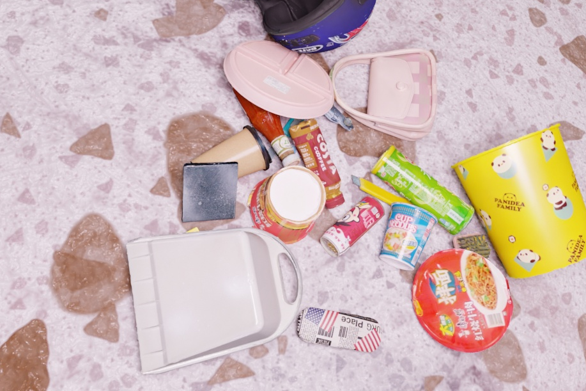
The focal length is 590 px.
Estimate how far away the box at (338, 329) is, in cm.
106.7
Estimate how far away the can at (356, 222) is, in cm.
113.1
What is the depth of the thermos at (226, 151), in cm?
108.7
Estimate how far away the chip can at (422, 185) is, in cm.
118.7
